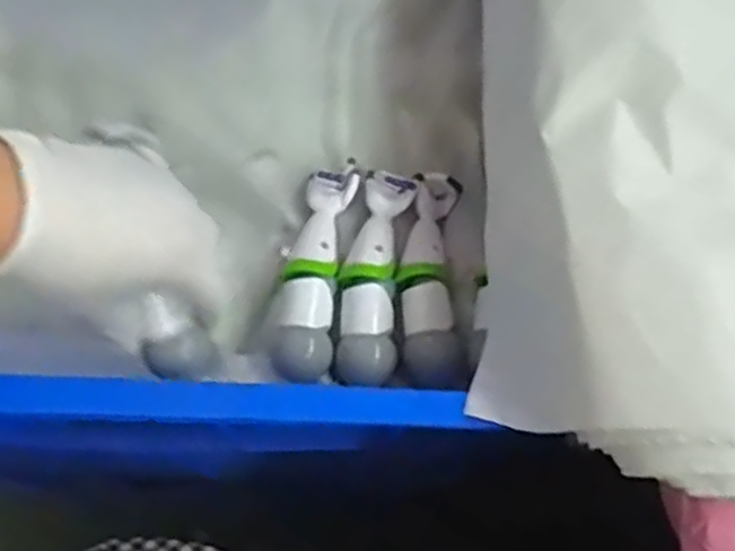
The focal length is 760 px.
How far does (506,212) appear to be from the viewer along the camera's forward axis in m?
0.412

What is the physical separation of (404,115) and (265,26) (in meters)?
0.109

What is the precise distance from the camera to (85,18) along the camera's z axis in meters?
0.503

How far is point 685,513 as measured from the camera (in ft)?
1.075

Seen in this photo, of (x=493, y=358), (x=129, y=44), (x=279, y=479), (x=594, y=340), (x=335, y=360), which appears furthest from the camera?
(x=279, y=479)

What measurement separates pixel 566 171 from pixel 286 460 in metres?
0.439

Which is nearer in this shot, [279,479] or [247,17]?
[247,17]

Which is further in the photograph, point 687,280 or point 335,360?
point 335,360

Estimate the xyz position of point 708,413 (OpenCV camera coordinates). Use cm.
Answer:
(14.5, 5.9, 31.7)

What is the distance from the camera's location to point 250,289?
483 mm

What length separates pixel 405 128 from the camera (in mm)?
520

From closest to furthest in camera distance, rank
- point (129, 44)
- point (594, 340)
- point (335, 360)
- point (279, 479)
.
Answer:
point (594, 340)
point (335, 360)
point (129, 44)
point (279, 479)

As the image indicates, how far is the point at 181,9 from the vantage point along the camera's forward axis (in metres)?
0.513

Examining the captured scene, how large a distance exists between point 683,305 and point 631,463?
0.248 feet

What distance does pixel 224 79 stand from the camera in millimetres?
497

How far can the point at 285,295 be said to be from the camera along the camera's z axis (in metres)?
0.459

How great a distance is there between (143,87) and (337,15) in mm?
139

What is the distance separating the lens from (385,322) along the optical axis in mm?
456

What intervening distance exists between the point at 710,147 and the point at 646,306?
3.85 inches

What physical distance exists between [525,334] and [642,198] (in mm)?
89

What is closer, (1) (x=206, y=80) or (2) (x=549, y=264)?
(2) (x=549, y=264)

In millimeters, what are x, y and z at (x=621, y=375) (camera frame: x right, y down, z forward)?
(113, 44, 334)

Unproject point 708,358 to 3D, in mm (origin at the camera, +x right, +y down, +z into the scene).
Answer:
(150, 37, 330)
